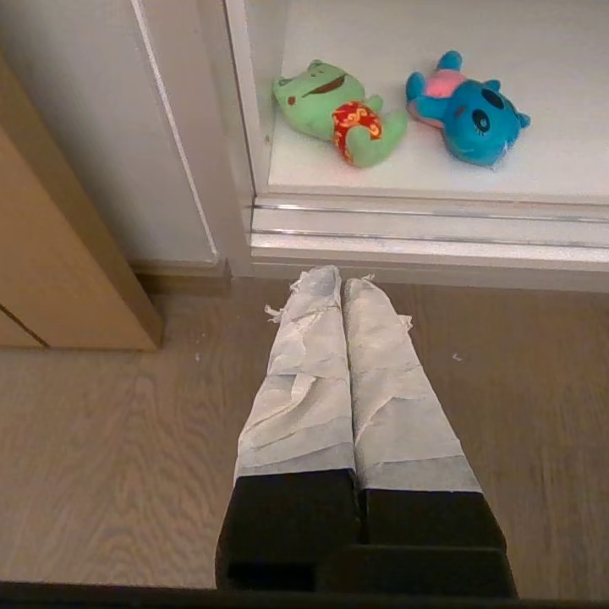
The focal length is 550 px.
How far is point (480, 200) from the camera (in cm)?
77.3
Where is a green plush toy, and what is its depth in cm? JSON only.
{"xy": [330, 112], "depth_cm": 75.1}
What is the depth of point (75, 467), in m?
0.715
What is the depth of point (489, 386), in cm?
73.2
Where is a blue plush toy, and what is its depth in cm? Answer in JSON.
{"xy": [462, 104], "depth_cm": 72.6}
